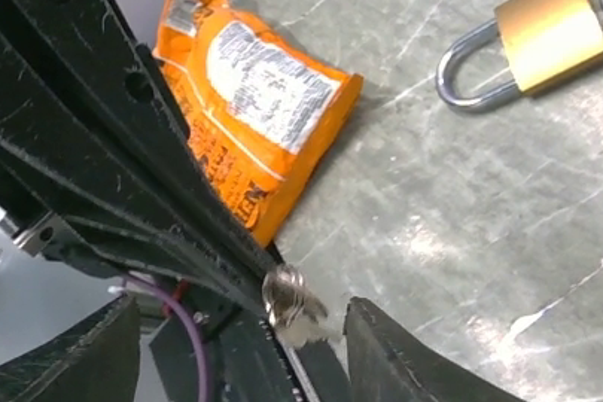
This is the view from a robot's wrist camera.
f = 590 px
How far in front of the end effector tip, along its axis, is the padlock at (548, 29)? No need to be exact. Use a full sentence.

Measured along the approach axis, the fingertips are short of the padlock at (548, 29) by 0.23 m.

Whether the padlock at (548, 29) is to the gripper's right.

yes

Determine whether the gripper is lined up with the thin silvery key at (298, 313) to a tolerance of 0.05 m.

yes

